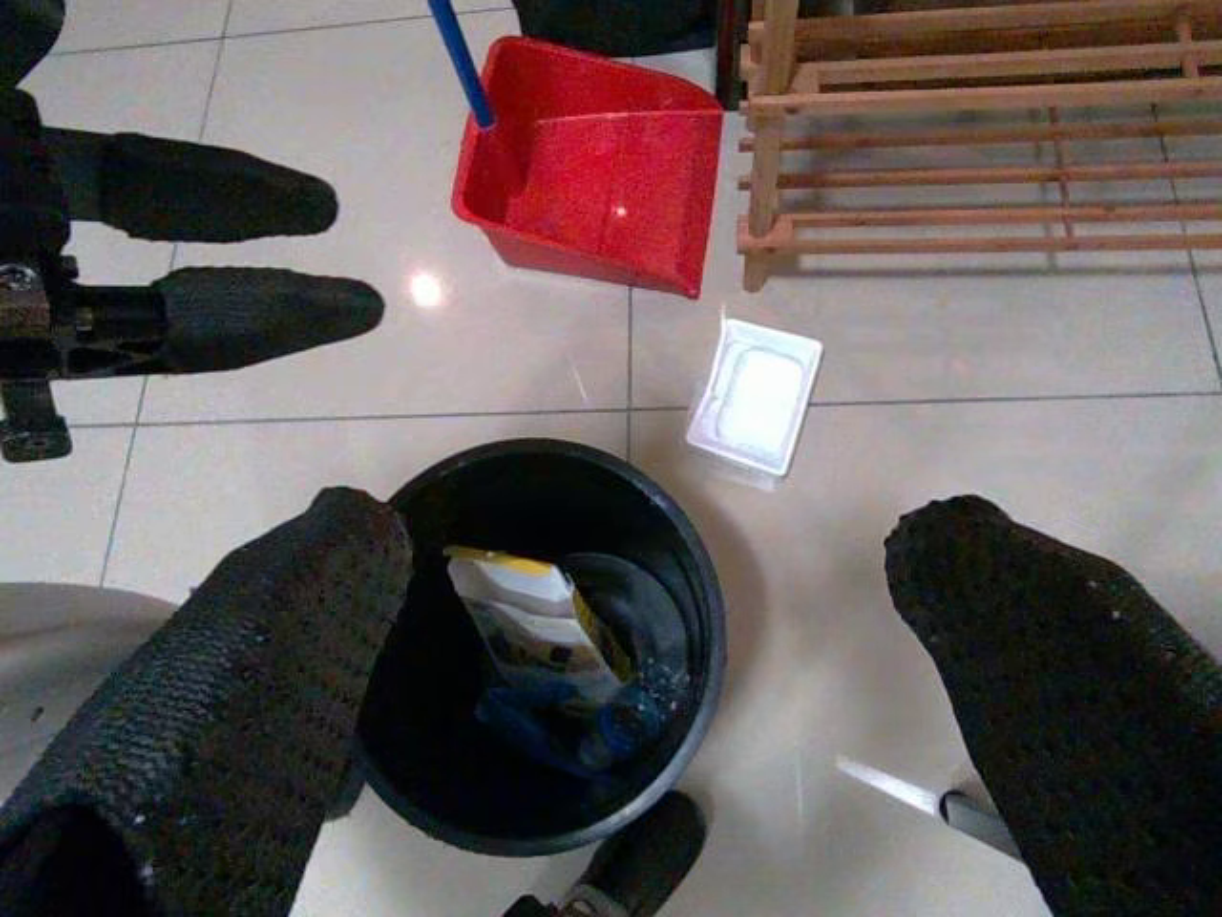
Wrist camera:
The small white plastic tray has a width of 3.9 inches.
The black rubbish bin sits 18.3 inches from the camera.
The depth of the small white plastic tray is 29.2 inches.
